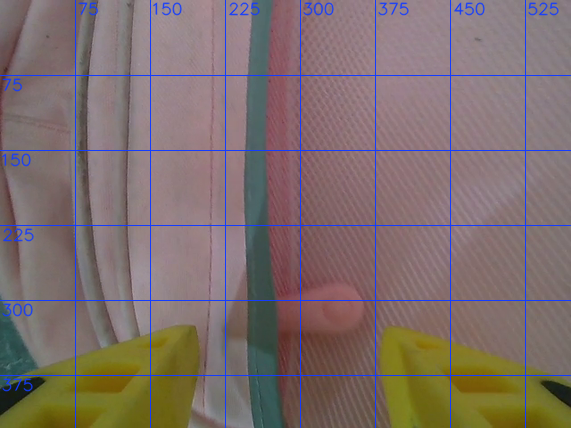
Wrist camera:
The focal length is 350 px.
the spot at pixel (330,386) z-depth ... 4.1 inches
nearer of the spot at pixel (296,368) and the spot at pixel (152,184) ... the spot at pixel (296,368)
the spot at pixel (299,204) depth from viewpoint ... 4.1 inches
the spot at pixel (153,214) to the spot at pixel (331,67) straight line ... 3.1 inches
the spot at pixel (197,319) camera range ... 4.7 inches
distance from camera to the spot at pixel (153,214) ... 4.9 inches
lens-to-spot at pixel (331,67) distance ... 4.0 inches
